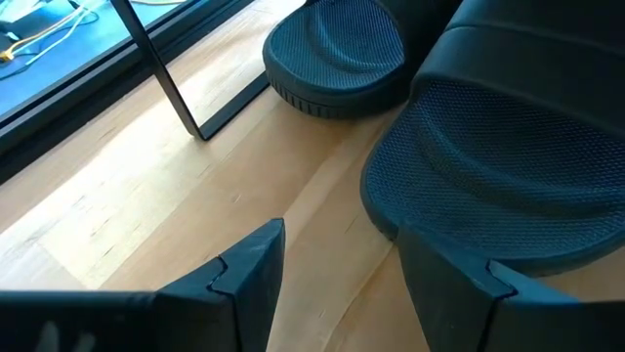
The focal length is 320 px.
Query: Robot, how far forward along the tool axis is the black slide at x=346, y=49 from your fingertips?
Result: The black slide at x=346, y=49 is 3.5 in ahead.
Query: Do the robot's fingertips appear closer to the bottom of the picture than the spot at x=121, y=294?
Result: No.
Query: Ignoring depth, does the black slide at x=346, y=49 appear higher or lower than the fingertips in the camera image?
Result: In the camera image, the black slide at x=346, y=49 appears higher than the fingertips.
